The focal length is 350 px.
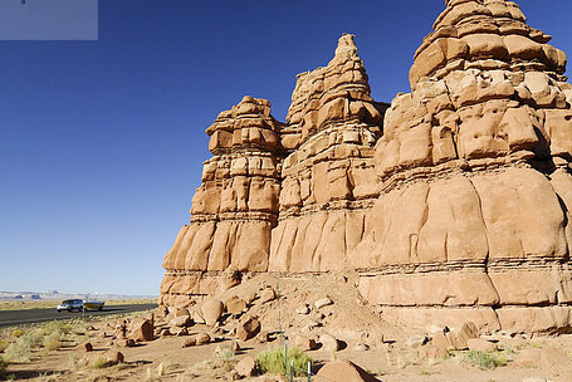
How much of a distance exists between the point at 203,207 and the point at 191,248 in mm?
4834

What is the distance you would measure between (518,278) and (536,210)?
3.61 m

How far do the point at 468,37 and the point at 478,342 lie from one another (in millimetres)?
20461

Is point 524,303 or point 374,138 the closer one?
point 524,303

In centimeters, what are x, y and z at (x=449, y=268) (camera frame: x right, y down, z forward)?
(886, 421, 1867)

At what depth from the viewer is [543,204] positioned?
58.6 ft

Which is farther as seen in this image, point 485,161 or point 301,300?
point 301,300

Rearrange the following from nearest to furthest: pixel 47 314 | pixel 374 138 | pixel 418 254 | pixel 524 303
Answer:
pixel 524 303 < pixel 418 254 < pixel 374 138 < pixel 47 314

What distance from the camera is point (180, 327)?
25742 millimetres

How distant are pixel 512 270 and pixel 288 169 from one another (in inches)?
972

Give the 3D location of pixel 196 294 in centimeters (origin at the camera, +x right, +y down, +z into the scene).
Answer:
(-945, 1101, 3635)

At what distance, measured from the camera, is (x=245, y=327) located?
838 inches

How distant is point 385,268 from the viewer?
21.9 m

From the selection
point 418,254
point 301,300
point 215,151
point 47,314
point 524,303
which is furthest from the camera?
point 47,314

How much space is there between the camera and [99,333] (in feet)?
92.1

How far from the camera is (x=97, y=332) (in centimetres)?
2929

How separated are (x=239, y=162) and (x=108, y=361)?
26.7 metres

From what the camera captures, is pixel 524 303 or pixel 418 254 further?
pixel 418 254

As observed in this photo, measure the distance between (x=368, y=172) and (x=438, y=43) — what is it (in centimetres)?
1095

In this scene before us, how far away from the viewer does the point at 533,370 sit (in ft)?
39.2

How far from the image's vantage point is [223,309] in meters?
26.5

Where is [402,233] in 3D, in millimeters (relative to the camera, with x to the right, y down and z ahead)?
(7122, 2584, 21034)

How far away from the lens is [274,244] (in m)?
34.7
